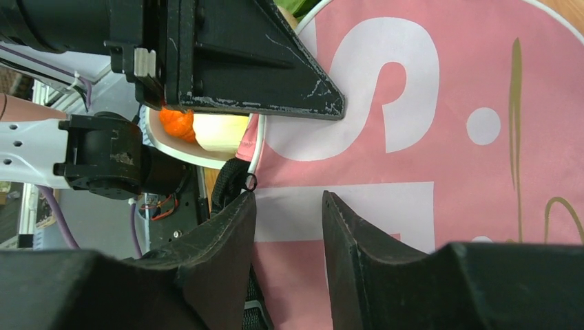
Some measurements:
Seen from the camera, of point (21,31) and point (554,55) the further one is point (554,55).
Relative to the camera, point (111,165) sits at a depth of 31 cm.
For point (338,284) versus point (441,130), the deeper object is point (441,130).
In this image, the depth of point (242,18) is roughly 14 cm.
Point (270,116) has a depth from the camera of 16 cm.
